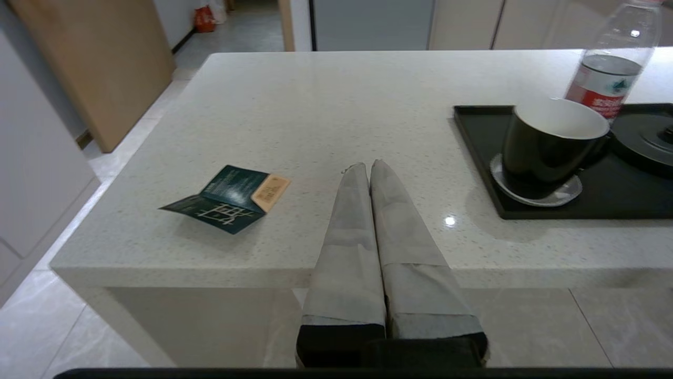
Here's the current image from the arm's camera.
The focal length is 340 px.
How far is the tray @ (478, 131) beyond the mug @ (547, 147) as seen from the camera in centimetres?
Approximately 17.7 cm.
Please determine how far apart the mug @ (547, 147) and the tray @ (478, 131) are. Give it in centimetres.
Approximately 18.4 cm.
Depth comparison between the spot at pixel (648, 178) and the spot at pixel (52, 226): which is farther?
The spot at pixel (52, 226).
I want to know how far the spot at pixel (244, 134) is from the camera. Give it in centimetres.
Approximately 53.0 cm.
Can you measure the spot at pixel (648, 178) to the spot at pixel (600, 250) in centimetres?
Approximately 16.9 cm.
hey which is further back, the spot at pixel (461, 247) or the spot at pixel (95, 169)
The spot at pixel (95, 169).
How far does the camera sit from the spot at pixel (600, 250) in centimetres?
Approximately 35.9 cm.
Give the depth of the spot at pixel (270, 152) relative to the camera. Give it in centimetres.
Approximately 49.3 cm.
